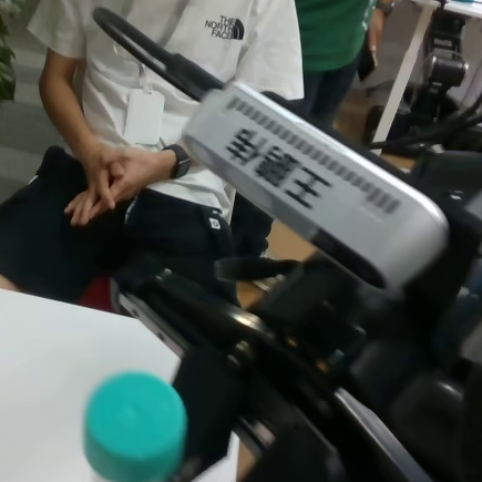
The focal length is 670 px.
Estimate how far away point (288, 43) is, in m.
1.159
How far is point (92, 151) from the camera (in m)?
1.050
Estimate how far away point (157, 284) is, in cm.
25.5
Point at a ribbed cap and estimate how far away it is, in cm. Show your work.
Location: (135, 428)
Endpoints: (86, 427), (185, 433)
Apparent size = sqrt((185 - 86)^2 + (433 - 427)^2) = 99 px
True size ≈ 2.1 cm
Distance = focal length * true size / apparent size = 670 * 2.1 / 99 = 14.2 cm
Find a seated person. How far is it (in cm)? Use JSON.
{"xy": [149, 108], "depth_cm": 108.5}
